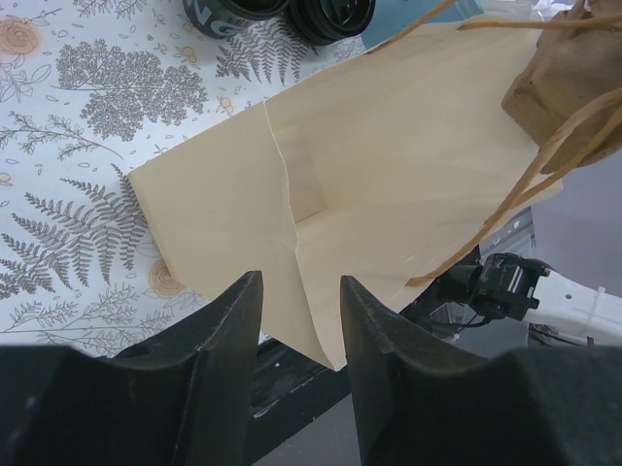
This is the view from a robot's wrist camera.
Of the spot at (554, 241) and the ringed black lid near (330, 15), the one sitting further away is the spot at (554, 241).
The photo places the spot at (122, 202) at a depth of 35.6 cm.
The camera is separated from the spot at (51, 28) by 31.9 cm.
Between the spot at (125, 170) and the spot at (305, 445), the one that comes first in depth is the spot at (125, 170).
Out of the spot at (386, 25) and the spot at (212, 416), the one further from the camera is the spot at (386, 25).
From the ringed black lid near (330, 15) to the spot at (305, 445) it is 51.2 cm.
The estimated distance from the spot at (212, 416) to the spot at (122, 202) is 32.9 cm.
